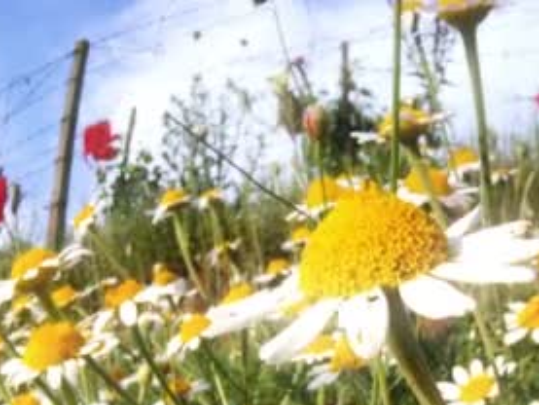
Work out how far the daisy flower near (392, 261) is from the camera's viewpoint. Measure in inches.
Roughly 6.3 in.

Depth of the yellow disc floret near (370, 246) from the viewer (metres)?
Roughly 0.160 m.

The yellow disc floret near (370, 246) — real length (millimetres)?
Roughly 14 mm.

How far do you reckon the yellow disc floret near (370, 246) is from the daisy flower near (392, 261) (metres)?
Roughly 0.003 m.

